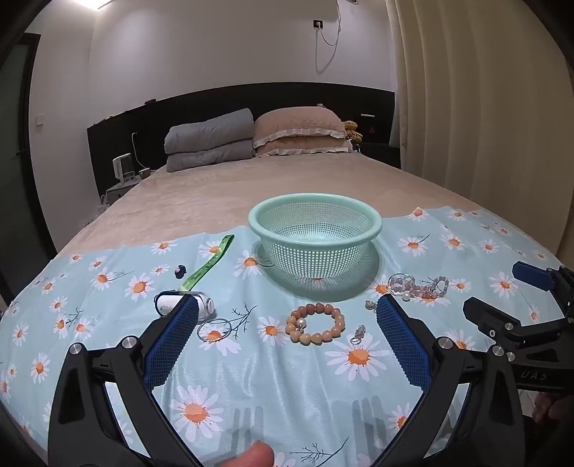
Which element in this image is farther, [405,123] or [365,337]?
[405,123]

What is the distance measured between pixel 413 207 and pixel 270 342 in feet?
1.732

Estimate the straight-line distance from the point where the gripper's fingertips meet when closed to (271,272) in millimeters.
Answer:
207

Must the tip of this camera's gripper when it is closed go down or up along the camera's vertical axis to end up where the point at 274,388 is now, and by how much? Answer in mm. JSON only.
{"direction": "down", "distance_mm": 111}

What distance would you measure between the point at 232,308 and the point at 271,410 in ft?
0.489

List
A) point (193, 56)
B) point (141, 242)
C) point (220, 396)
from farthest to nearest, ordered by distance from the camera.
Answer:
point (193, 56), point (141, 242), point (220, 396)

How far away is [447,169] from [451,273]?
1308 millimetres

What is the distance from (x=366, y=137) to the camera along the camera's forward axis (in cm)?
179.1

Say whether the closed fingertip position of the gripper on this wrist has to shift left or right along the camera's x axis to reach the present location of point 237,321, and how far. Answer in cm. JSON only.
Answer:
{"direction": "left", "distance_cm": 6.1}

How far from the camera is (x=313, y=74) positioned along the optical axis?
1.556m

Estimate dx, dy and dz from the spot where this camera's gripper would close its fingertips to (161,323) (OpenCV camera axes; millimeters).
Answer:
(-52, 2, -54)

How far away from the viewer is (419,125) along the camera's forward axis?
130.1cm

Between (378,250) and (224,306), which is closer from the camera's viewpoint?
(224,306)

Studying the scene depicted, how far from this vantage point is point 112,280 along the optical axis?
30.9 centimetres

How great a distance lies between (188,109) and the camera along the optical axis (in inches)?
58.46

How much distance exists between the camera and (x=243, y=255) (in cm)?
35.4

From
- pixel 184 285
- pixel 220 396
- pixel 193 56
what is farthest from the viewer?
pixel 193 56

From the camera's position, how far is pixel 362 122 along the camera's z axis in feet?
5.700

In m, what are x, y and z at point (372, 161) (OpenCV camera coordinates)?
(0.491, -0.417, 1.166)

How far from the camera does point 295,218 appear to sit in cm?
43.9

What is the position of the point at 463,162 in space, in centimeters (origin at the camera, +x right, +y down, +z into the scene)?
(108.6, -44.2, 98.6)

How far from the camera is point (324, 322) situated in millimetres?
254

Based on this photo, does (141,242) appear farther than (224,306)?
Yes

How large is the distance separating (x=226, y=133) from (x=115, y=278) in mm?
1231

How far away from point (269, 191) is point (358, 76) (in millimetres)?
1762

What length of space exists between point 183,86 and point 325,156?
1369 mm

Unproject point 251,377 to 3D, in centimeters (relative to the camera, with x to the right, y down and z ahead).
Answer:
(-3.5, 14.2, 18.4)
